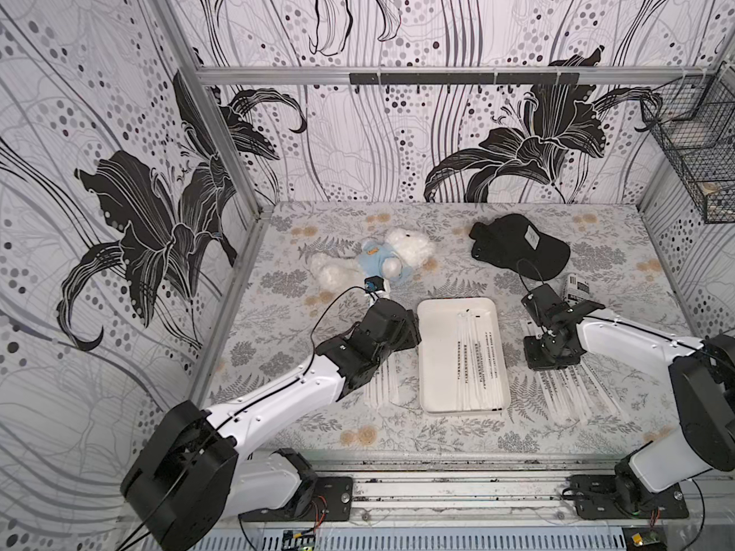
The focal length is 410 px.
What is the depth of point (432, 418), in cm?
84.9
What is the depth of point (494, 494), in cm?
76.4
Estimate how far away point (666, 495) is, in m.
0.751
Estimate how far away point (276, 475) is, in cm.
59.8
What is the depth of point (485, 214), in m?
1.229
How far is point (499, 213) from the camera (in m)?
1.230
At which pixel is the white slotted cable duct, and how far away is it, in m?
(554, 542), 0.712 m
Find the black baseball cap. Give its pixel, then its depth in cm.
(513, 242), 107.4 cm
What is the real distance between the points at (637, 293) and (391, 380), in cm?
65.5
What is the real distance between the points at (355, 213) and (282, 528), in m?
0.783
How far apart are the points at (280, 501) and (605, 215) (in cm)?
107.5
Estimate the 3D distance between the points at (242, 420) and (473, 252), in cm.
76.1
